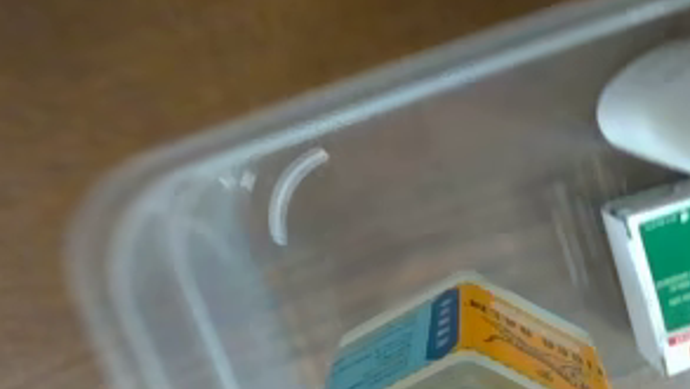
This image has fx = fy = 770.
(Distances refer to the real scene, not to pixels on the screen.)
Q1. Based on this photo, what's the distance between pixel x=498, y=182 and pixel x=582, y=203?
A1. About 2.9 cm

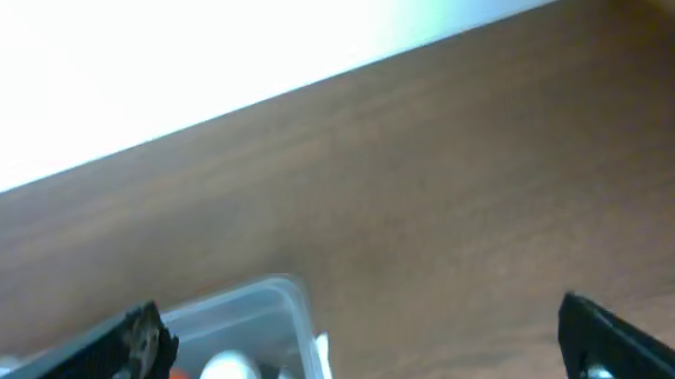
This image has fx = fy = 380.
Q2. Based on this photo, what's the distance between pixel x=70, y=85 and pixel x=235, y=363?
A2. About 43.5 cm

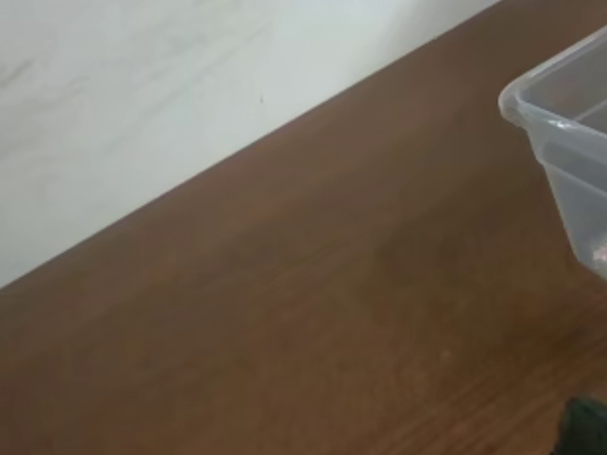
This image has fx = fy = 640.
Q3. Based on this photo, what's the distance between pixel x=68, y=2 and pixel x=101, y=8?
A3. About 2.9 cm

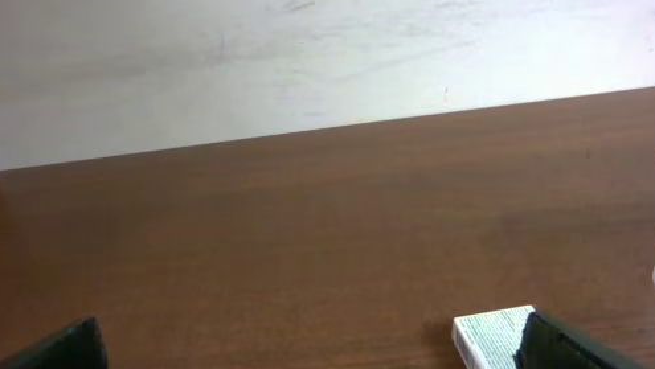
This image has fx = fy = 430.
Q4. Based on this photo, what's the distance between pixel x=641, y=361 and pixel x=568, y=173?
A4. About 22.4 cm

